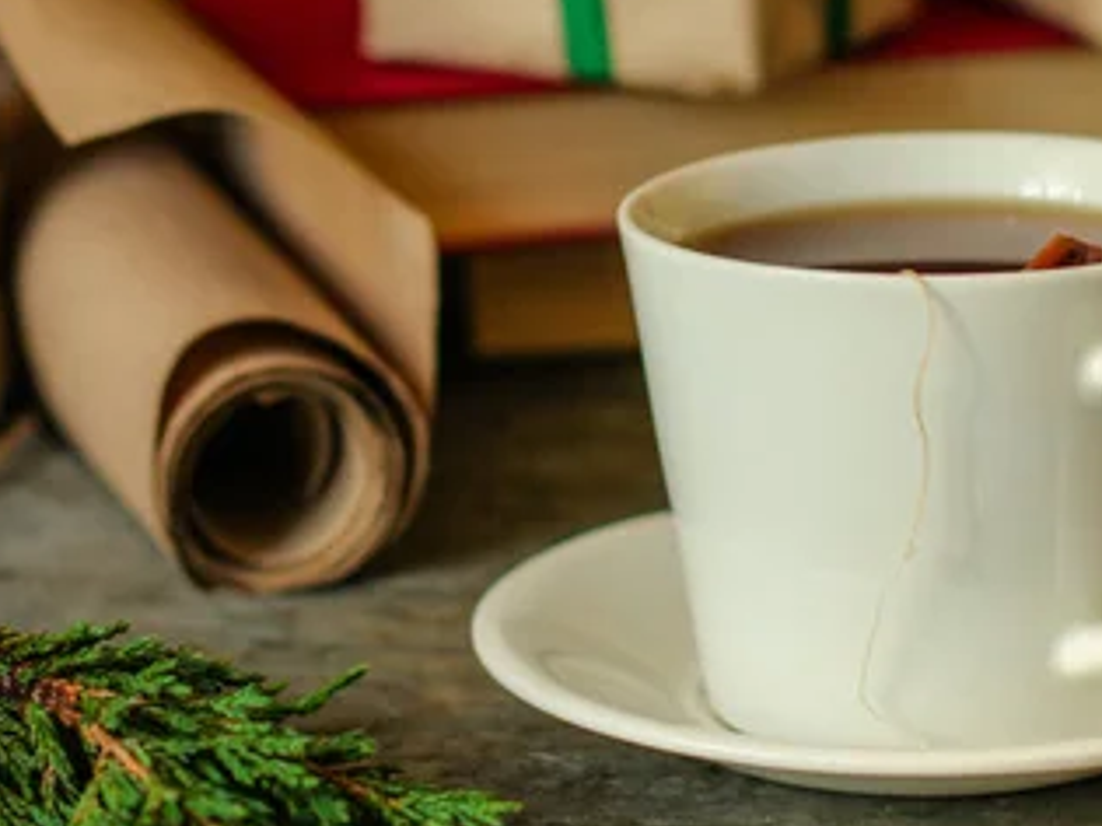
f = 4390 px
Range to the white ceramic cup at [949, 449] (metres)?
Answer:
0.693m
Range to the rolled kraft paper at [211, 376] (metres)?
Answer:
0.805m
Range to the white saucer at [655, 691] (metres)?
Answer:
0.736m
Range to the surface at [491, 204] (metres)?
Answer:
0.926m
